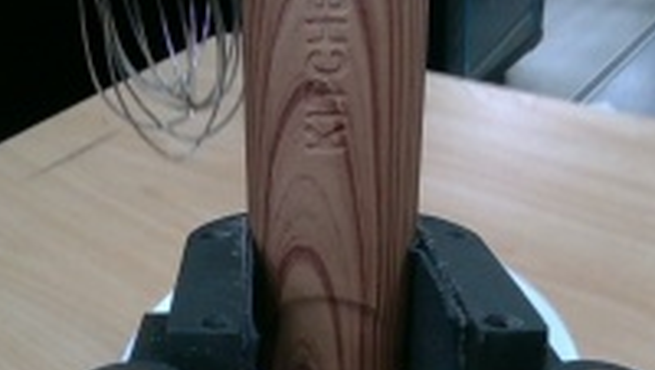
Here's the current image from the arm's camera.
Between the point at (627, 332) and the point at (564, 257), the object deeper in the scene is the point at (564, 257).
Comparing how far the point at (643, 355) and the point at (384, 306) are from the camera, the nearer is the point at (384, 306).
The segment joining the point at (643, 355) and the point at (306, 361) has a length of 28 centimetres.
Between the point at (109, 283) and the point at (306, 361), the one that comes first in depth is the point at (306, 361).
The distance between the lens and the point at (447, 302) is 8 centimetres.
